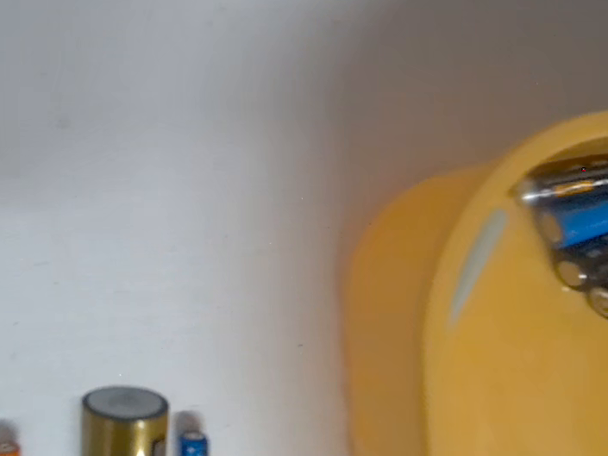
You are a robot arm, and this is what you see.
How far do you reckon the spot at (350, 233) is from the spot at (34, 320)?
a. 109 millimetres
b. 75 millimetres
a
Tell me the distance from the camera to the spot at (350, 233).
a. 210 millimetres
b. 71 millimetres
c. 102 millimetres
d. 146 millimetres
a
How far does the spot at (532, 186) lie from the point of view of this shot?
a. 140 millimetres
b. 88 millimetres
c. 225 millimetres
c
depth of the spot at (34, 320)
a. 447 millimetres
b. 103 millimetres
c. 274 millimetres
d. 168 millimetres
d
